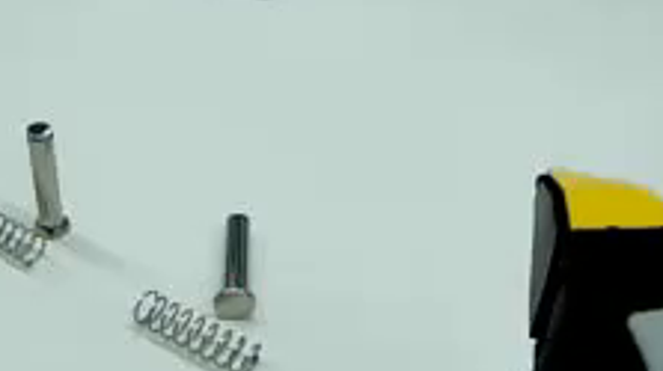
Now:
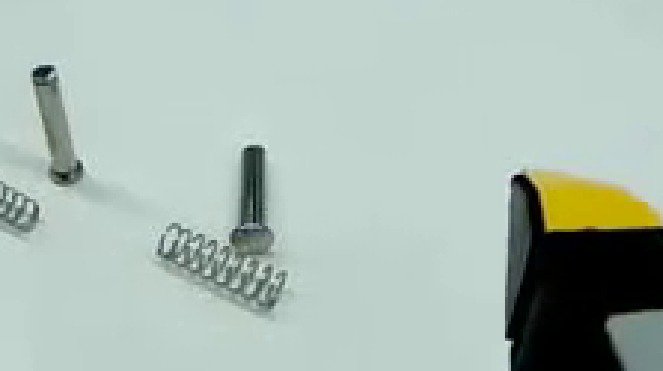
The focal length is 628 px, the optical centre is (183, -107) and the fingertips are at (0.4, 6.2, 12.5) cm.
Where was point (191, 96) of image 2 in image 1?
[178, 162]
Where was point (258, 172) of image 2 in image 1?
[243, 239]
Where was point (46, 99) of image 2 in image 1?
[38, 155]
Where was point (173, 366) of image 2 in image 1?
out of view
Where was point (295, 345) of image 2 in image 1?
out of view
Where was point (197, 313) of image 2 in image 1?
out of view
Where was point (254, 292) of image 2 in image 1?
[227, 361]
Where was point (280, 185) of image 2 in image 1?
[264, 253]
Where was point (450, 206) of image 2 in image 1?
[427, 282]
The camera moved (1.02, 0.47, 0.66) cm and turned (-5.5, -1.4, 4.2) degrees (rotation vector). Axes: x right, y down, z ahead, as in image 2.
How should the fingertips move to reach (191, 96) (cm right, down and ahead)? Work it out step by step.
Match in image 1: (178, 162)
Lens distortion: large, but it mostly cancels out here
Without the rotation = (178, 162) rotated by (5.5, 1.4, -4.2) degrees = (210, 93)
Parallax in x = 210 - 191 = 19 px
Pixels from centre = 210 - 183 = 27 px
Depth = (focal length * move right - pixels from centre * move ahead) / parallax = (628 * 1.02 - 27 * 0.66) / 19 = (640.56 - 17.82) / 19 = 622.74 / 19 = 32.8 cm
Right of the camera: about 0.4 cm
Down from the camera: about 11.0 cm
Offset = (right, down, depth) - fingertips = (0.4, 11.0, 32.8) - (0.4, 6.2, 12.5) = (0.0, 4.8, 20.3) cm
If I closed now, would that point be between the fingertips? no
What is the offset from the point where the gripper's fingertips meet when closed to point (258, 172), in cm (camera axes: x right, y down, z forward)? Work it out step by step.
Match in image 1: (243, 239)
Lens distortion: too large to triangulate
Depth by eye: about 24.3 cm
Right of the camera: about 3.1 cm
Down from the camera: about 11.7 cm
Offset = (right, down, depth) - fingertips = (3.1, 11.7, 24.3) - (0.4, 6.2, 12.5) = (2.7, 5.5, 11.8) cm
If I closed now, would that point be between the fingertips? no
